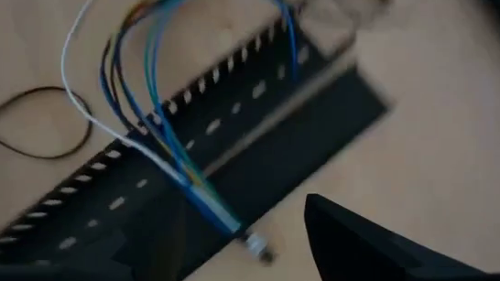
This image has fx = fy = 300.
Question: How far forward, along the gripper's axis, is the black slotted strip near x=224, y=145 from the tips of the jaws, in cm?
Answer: About 13.7 centimetres.

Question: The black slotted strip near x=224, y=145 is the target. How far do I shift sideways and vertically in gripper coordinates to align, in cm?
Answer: Left by 0.5 centimetres, down by 2.4 centimetres.

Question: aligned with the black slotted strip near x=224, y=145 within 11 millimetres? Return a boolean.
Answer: false

